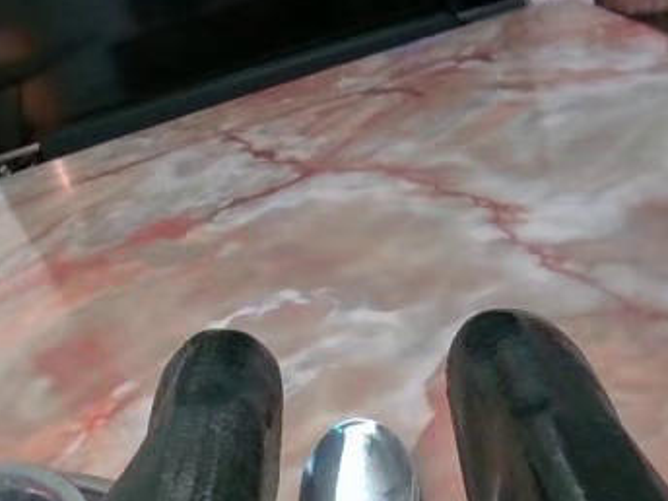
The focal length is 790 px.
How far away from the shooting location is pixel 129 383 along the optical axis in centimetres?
38.3

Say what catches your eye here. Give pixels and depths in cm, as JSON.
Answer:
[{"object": "metal spoon", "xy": [360, 498], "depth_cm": 24.0}]

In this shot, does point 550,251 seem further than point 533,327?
Yes

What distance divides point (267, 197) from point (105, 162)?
12.47 inches

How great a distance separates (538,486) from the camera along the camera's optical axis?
0.227 feet

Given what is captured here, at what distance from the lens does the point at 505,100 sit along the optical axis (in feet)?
1.969

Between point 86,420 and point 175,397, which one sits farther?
point 86,420

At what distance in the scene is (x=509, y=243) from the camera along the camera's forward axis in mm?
398

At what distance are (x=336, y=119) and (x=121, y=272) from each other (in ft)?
0.836

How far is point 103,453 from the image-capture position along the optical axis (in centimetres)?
33.5

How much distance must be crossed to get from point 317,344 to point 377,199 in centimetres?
16.0

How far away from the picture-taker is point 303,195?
549 millimetres

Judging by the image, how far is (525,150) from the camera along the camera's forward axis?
1.645 feet

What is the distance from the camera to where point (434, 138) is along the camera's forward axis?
57.4 centimetres

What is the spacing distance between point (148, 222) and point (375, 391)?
332 millimetres

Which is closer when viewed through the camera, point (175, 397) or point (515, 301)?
point (175, 397)

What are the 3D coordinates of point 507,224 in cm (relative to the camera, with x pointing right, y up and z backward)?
(9.1, 1.3, -41.8)

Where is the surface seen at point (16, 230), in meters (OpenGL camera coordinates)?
(-0.284, 0.018, -0.691)
